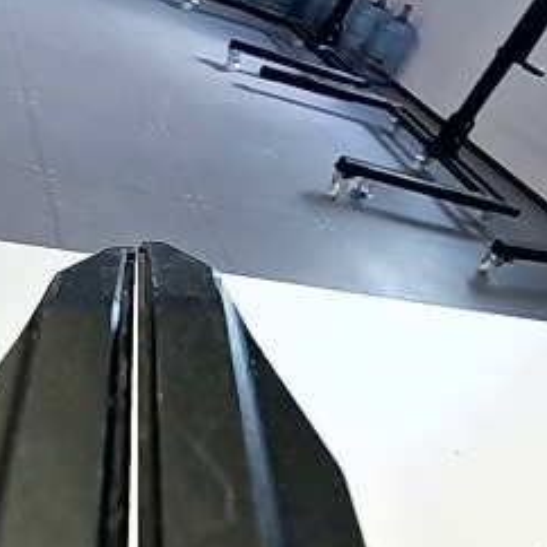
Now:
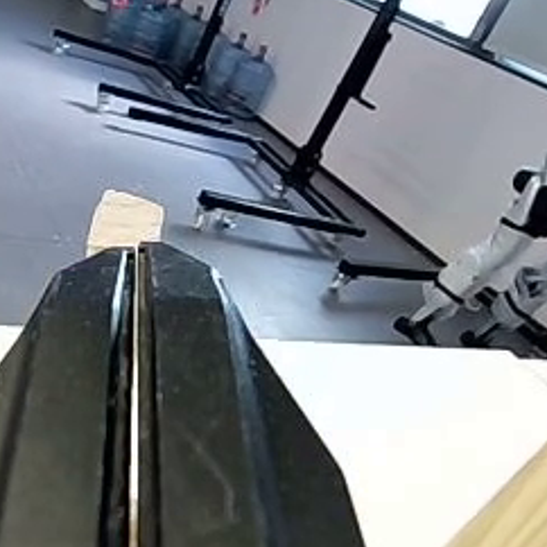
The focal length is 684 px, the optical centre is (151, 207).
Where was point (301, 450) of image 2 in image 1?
on the gripper
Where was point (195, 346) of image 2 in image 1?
on the gripper
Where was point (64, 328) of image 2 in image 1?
on the gripper
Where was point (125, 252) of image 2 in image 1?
on the gripper
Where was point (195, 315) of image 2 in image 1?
on the gripper
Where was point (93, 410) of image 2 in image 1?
on the gripper
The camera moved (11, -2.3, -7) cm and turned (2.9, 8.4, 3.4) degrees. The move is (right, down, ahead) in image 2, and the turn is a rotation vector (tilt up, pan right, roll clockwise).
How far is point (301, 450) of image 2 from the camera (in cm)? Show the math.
Same point in image 1: it moves with the camera, so can't triangulate
Depth by eye ≈ 6.4 cm
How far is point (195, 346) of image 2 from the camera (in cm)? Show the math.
Same point in image 1: it moves with the camera, so can't triangulate
Depth by eye ≈ 7.2 cm
